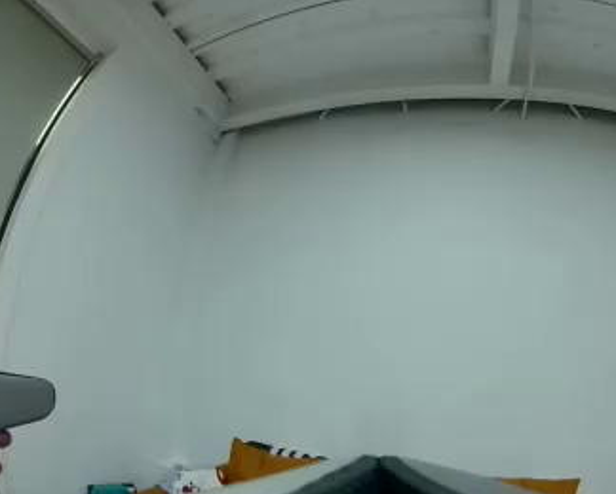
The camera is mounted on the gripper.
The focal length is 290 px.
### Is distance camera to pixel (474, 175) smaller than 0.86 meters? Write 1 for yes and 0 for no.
0

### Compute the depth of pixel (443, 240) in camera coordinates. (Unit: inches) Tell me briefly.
In camera coordinates, pixel (443, 240) has a depth of 53.2 inches.

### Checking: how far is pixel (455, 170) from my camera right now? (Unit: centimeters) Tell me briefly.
Pixel (455, 170) is at a depth of 150.9 centimeters.

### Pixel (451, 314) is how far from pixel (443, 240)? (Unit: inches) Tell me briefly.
The actual distance between pixel (443, 240) and pixel (451, 314) is close to 15.4 inches.

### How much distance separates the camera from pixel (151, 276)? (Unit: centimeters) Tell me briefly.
The camera sees pixel (151, 276) at a depth of 177.0 centimeters.

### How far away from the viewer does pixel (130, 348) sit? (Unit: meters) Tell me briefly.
The range from the camera to pixel (130, 348) is 1.550 meters.

